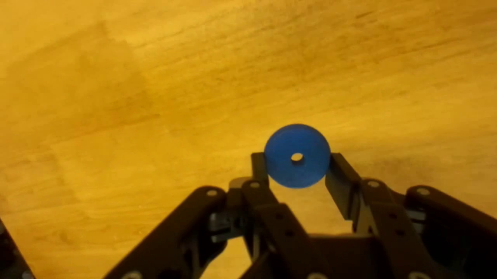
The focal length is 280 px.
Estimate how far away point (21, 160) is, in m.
0.353
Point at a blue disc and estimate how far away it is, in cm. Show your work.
Pixel: (297, 138)
Endpoints: (292, 124), (303, 187)
Apparent size = sqrt((303 - 292)^2 + (187 - 124)^2) = 64 px
True size ≈ 3.7 cm
Distance from the camera = focal length * true size / apparent size = 280 * 3.7 / 64 = 16.2 cm
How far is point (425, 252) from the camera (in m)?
0.078
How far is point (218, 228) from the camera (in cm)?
11.4
